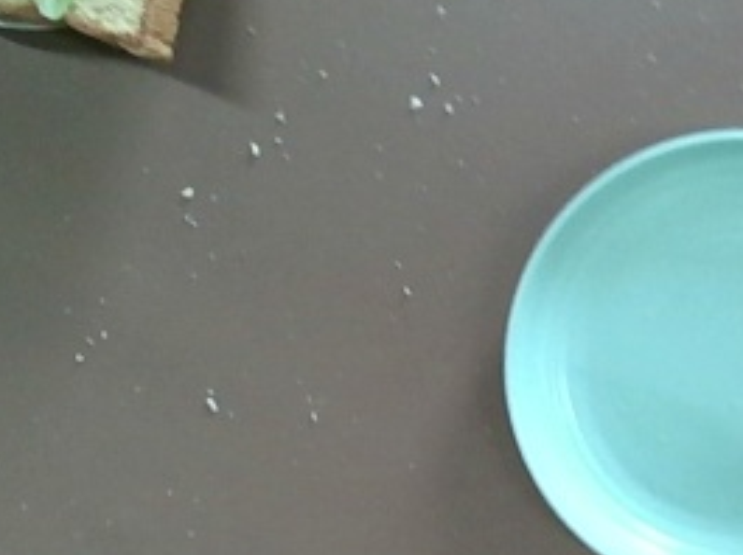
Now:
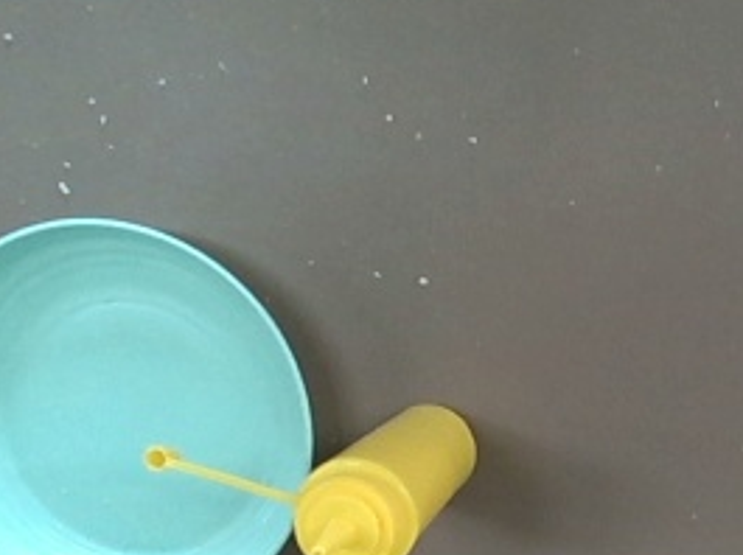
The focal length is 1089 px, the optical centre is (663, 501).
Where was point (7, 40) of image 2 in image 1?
out of view
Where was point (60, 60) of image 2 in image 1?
out of view
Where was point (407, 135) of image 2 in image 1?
out of view
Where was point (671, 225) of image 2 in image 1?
out of view
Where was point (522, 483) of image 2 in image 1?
out of view
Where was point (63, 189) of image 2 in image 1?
out of view
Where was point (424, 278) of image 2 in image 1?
out of view
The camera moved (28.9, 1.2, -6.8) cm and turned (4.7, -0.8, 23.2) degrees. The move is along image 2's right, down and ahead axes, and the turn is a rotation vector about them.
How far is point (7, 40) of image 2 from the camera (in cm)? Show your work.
In image 1: out of view, so can't triangulate
Estimated depth ≈ 50.7 cm
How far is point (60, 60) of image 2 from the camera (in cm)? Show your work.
In image 1: out of view, so can't triangulate
Estimated depth ≈ 50.8 cm
